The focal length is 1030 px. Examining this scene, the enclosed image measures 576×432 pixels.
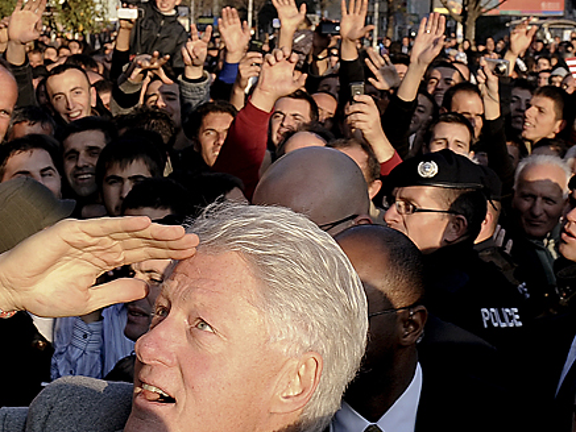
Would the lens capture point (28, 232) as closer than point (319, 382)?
No

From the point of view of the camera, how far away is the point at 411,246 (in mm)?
3408

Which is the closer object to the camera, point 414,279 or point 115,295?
point 115,295

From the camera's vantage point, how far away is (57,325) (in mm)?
3834

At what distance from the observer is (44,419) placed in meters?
2.31

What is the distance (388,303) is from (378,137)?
2.70 m

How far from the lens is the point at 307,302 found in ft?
7.36

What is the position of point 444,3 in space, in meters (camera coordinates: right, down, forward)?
(5.93, -8.06, 38.91)

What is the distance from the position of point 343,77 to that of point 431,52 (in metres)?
1.50

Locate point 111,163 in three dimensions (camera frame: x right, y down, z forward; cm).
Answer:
(-89, -26, 514)

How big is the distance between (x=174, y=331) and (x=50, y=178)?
335cm

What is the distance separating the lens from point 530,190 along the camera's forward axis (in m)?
5.94

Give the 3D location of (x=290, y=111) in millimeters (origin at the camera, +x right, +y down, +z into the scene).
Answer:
(16, -696, 6818)

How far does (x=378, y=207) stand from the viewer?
6527mm

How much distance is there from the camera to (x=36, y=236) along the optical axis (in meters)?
2.22

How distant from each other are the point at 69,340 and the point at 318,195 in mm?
1084

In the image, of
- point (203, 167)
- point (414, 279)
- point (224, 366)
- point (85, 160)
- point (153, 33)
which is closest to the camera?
point (224, 366)

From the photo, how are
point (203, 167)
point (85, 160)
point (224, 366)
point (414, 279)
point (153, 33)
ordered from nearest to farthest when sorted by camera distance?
point (224, 366)
point (414, 279)
point (85, 160)
point (203, 167)
point (153, 33)

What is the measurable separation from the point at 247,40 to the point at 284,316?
6.12m

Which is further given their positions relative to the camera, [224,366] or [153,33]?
[153,33]

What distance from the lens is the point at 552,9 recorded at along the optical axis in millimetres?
62497

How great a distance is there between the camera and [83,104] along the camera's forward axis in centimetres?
736

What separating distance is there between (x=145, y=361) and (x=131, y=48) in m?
8.47
